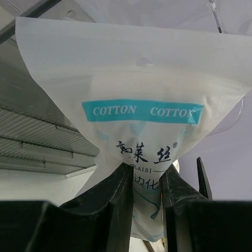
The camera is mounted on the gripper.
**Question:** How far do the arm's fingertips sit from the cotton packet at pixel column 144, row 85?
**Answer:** ~63 mm

